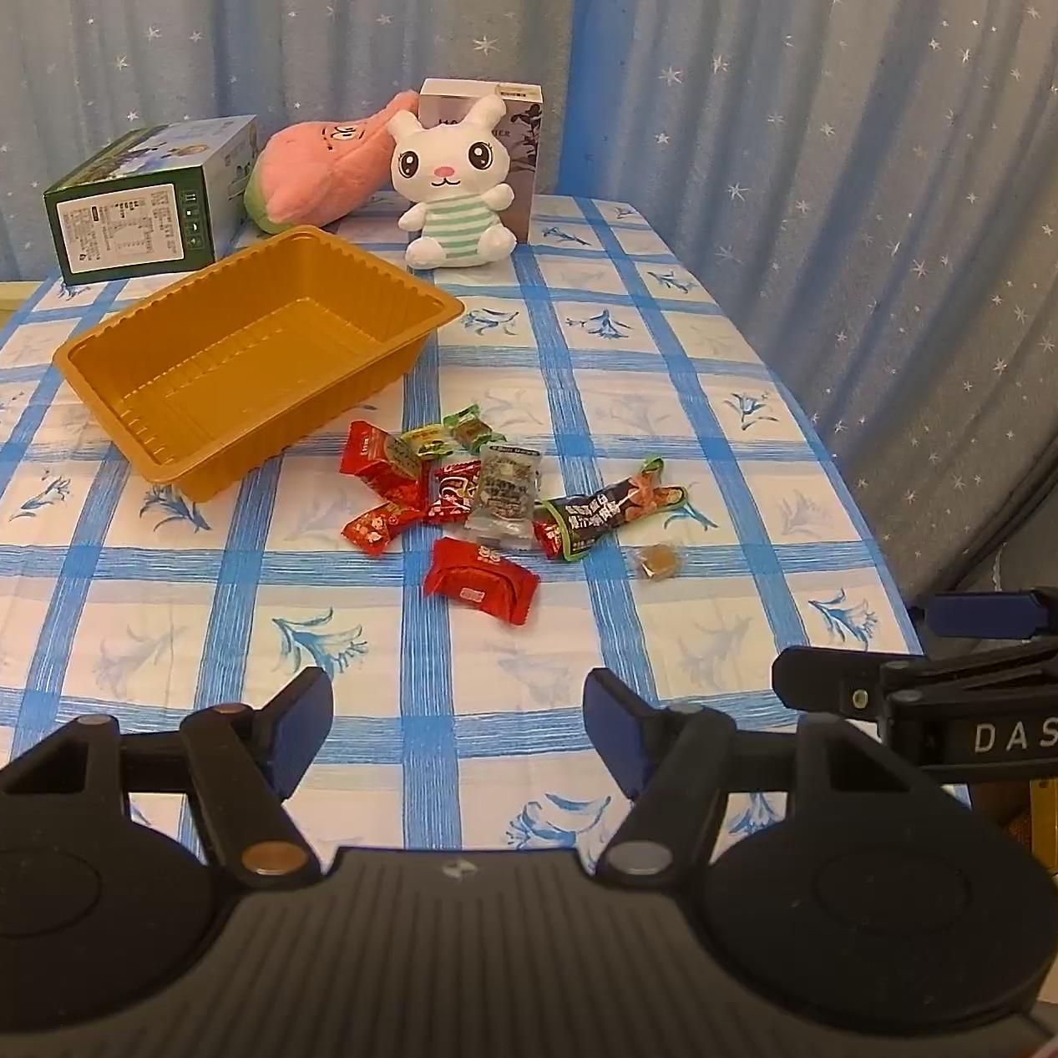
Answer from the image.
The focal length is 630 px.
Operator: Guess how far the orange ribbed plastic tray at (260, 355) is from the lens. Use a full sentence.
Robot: The range from the camera to the orange ribbed plastic tray at (260, 355) is 0.513m.
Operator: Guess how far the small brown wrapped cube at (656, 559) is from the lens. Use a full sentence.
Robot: The range from the camera to the small brown wrapped cube at (656, 559) is 0.390m.
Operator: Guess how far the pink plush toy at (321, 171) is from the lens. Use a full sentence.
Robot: The range from the camera to the pink plush toy at (321, 171) is 0.607m.
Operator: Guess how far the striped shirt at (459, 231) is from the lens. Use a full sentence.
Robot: The range from the camera to the striped shirt at (459, 231) is 0.589m.
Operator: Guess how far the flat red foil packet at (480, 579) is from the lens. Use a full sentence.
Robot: The range from the camera to the flat red foil packet at (480, 579) is 0.360m.
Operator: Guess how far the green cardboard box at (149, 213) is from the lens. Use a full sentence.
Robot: The range from the camera to the green cardboard box at (149, 213) is 0.555m.
